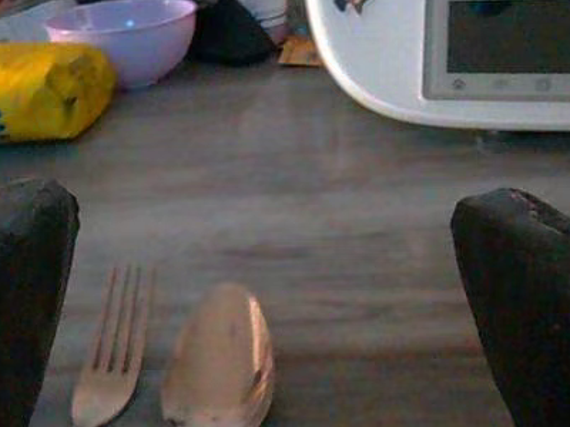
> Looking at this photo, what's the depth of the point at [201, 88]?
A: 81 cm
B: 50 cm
B
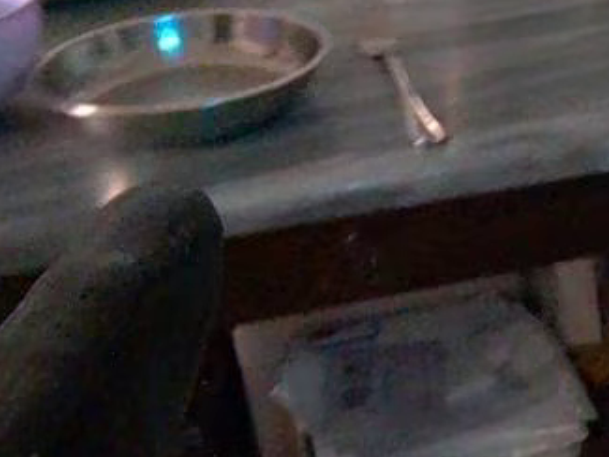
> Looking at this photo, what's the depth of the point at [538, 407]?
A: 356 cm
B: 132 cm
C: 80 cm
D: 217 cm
C
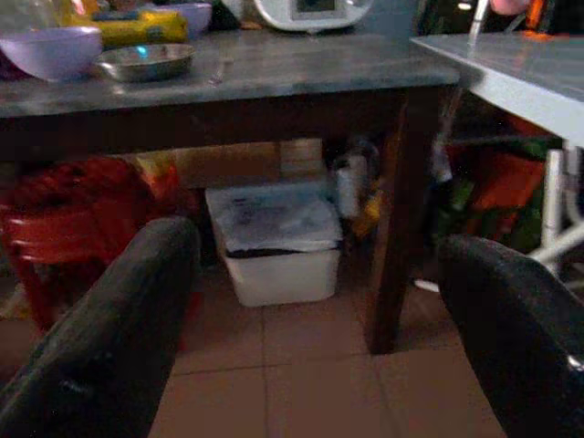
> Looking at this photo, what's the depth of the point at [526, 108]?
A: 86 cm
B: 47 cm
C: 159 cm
B
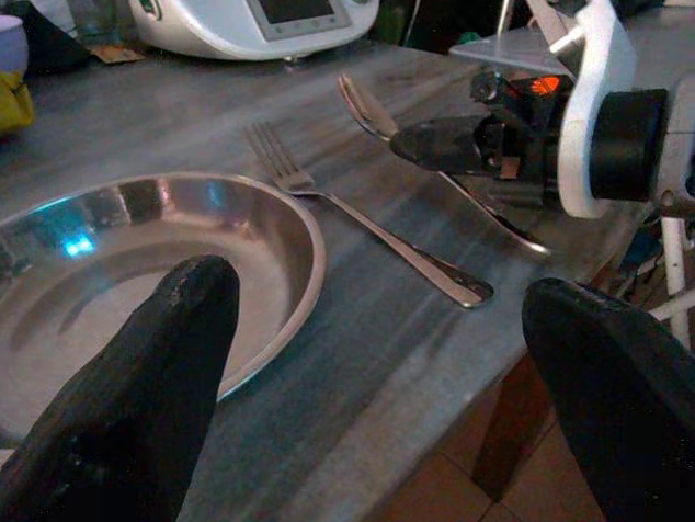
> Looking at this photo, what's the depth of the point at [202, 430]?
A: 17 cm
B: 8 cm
B
